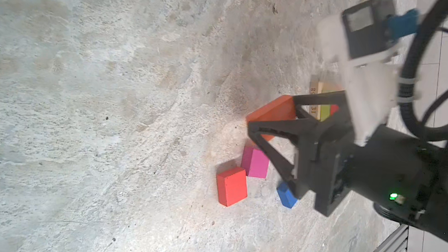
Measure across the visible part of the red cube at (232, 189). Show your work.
Actual span: about 3.5 cm
Opposite edges: (230, 169), (234, 203)
Apparent span = sqrt((234 - 230)^2 + (203 - 169)^2) = 34 px
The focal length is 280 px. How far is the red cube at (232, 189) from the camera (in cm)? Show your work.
Depth = focal length * actual span / apparent span = 280 * 3.5 / 34 = 28.8 cm
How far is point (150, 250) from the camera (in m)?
0.25
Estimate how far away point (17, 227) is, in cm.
18.1
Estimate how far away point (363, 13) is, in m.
0.18
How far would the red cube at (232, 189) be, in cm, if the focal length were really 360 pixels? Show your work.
Depth = focal length * actual span / apparent span = 360 * 3.5 / 34 = 37.1 cm
